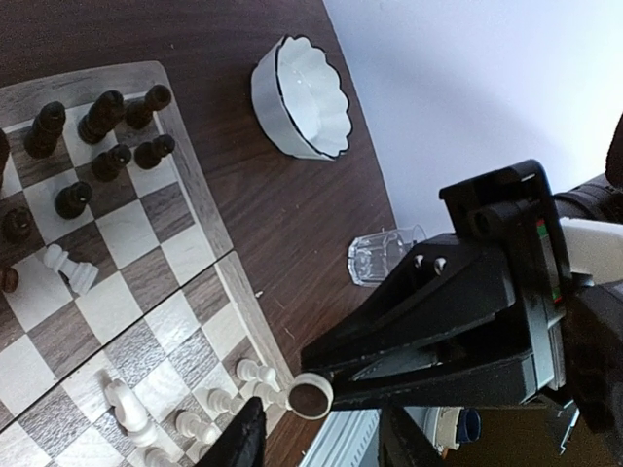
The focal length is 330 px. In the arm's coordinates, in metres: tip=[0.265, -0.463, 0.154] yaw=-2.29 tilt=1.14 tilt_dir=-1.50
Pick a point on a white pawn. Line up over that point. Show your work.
White pawn: at (81, 274)
Going straight down, the gripper lands at: (145, 367)
Offset right in the picture ≈ -0.046 m
Offset up in the picture ≈ 0.043 m
Picture right, in the arm's axes = (cos(yaw), sin(yaw)) = (cos(-2.29), sin(-2.29)) = (-0.659, -0.752)
Picture up, in the arm's axes = (-sin(yaw), cos(yaw)) = (0.752, -0.659)
Move = offset right × picture right + offset up × picture up = -0.046 × (-0.659, -0.752) + 0.043 × (0.752, -0.659) = (0.063, 0.006) m
New position = tip + move = (0.265, -0.463) + (0.063, 0.006) = (0.328, -0.457) m
Length of the move = √(0.063² + 0.006²) = 0.063 m
Already lined up (within 0.02 m)? 0.063 ≥ 0.02, so no
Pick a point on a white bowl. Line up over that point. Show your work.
White bowl: at (299, 99)
Going straight down, the gripper lands at: (145, 367)
Offset right in the picture ≈ 0.142 m
Offset up in the picture ≈ 0.278 m
Picture right, in the arm's axes = (cos(yaw), sin(yaw)) = (cos(-2.29), sin(-2.29)) = (-0.659, -0.752)
Picture up, in the arm's axes = (-sin(yaw), cos(yaw)) = (0.752, -0.659)
Move = offset right × picture right + offset up × picture up = 0.142 × (-0.659, -0.752) + 0.278 × (0.752, -0.659) = (0.115, -0.290) m
New position = tip + move = (0.265, -0.463) + (0.115, -0.290) = (0.380, -0.753) m
Length of the move = √(0.115² + (-0.290)²) = 0.312 m
Already lined up (within 0.02 m)? 0.312 ≥ 0.02, so no
